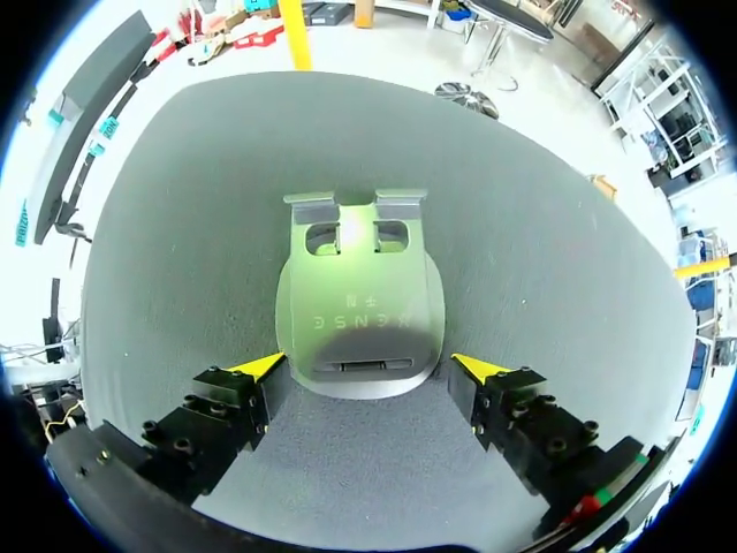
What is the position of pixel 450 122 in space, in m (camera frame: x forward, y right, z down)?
(0.134, 0.053, -0.098)

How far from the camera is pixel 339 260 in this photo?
10.1 centimetres

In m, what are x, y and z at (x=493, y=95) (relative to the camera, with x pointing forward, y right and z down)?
(1.076, 0.764, -1.090)

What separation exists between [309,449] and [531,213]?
7.62 inches

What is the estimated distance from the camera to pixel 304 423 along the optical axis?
10.7 cm

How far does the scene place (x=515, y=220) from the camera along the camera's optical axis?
4.98 inches

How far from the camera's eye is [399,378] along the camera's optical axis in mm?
101

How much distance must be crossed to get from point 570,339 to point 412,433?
120 mm

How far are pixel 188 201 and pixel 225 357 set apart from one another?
0.329 feet

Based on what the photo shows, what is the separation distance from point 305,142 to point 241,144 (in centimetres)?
4.5

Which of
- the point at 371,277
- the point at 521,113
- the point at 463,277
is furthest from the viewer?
the point at 521,113

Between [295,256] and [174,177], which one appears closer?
[295,256]

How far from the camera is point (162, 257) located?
4.50 inches

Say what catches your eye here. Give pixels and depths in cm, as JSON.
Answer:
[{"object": "stand", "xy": [359, 294], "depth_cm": 9.9}]

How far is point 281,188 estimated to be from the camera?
0.123 meters

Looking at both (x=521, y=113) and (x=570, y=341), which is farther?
(x=521, y=113)

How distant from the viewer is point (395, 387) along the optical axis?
0.111m

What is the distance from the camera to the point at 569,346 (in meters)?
0.118
